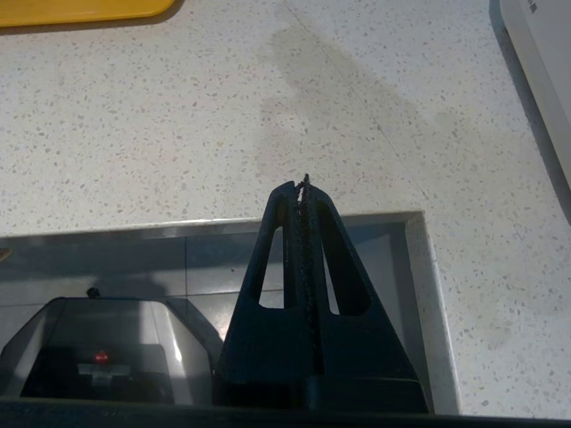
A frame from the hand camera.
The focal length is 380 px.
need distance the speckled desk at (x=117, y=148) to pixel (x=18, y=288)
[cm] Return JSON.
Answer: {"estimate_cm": 106}
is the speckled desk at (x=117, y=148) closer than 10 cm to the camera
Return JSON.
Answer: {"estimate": false}
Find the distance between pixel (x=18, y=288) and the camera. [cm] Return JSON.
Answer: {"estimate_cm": 106}
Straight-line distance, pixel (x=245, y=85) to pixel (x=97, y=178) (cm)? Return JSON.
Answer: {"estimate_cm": 13}
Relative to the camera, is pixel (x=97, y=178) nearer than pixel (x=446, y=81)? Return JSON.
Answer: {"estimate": true}
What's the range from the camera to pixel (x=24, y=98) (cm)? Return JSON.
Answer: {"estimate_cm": 28}
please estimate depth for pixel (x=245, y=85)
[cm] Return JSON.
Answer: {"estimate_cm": 30}
